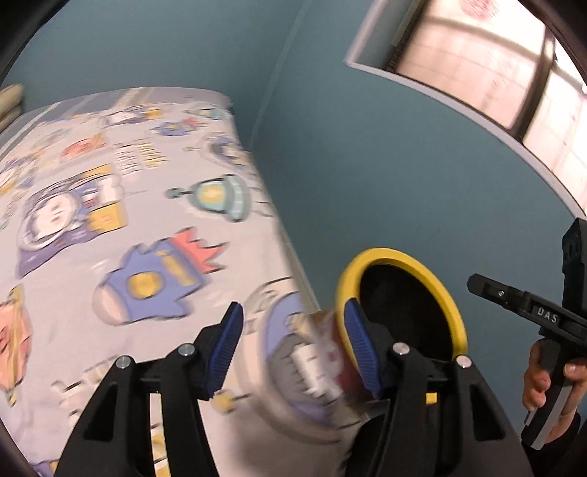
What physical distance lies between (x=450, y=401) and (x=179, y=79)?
5.635 ft

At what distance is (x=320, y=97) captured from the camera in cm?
82.3

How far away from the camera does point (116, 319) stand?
204 millimetres

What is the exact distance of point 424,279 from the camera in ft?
1.252

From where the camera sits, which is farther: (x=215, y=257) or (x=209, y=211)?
(x=209, y=211)

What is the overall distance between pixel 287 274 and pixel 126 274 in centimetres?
25.0

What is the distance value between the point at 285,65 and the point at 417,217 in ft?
4.318

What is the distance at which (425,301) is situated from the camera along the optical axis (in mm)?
387

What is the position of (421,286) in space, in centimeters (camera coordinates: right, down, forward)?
(25.1, 7.3, 38.8)

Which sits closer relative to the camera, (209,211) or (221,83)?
(209,211)

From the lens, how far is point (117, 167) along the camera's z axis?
374 mm

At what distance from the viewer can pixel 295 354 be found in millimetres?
262

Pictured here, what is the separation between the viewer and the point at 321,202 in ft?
2.845

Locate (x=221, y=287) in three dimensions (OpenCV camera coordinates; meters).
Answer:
(-0.099, 0.052, 0.294)

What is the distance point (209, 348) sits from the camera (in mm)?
78

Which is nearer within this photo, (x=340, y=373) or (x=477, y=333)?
(x=340, y=373)

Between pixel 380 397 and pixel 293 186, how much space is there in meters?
1.060
